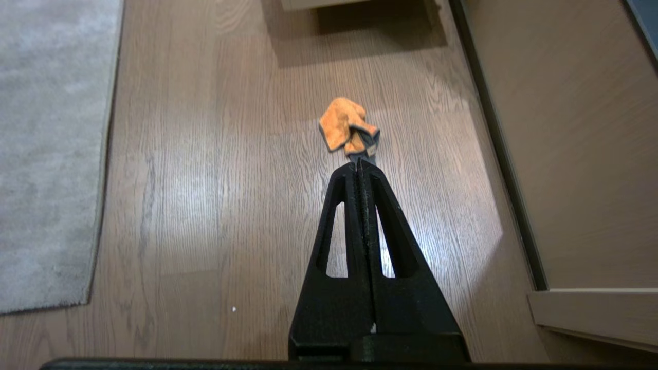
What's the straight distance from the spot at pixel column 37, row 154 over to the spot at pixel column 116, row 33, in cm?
Looks like 38 cm.
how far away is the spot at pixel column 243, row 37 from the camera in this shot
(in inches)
Roughly 35 in from the viewpoint.
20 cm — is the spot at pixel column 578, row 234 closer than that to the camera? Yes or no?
no
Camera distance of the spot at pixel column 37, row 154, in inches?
Roughly 31 in.
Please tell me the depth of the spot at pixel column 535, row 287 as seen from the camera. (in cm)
65 cm, roughly.
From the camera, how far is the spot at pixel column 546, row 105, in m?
Roughly 0.55 m.
